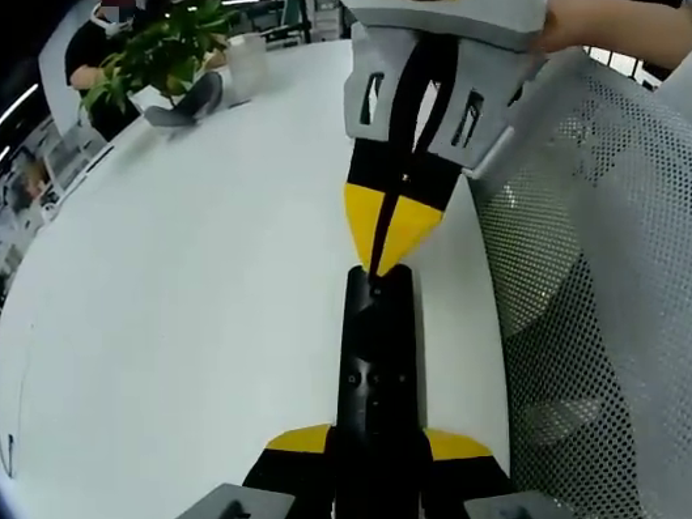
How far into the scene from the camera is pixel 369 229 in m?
0.136

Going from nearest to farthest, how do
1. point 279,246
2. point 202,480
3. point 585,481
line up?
point 585,481 < point 202,480 < point 279,246

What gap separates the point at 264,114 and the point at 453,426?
46.1cm

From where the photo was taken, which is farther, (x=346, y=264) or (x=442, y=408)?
(x=346, y=264)

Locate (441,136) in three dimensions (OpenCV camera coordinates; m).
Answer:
(0.039, -0.054, 0.105)

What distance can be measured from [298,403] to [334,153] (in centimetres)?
23.5

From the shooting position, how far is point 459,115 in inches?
3.85

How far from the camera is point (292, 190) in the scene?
242 millimetres

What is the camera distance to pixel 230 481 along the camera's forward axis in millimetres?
104

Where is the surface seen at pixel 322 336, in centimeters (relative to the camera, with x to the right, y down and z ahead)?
(-1.4, 4.3, 15.3)

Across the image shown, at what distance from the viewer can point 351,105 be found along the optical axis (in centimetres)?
11.7

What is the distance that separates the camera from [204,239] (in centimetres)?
21.9

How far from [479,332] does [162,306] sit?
0.742 ft

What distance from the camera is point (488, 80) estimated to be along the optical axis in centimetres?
8.5

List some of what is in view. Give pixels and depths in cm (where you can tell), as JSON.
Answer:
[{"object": "black remote control", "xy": [378, 399], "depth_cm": 10.7}, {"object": "potted plant", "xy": [160, 39]}, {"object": "white desk", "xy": [186, 320], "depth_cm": 17.1}]

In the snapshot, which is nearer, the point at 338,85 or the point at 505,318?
the point at 505,318

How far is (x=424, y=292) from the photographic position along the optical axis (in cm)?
16.3

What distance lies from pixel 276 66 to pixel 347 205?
2.809 ft
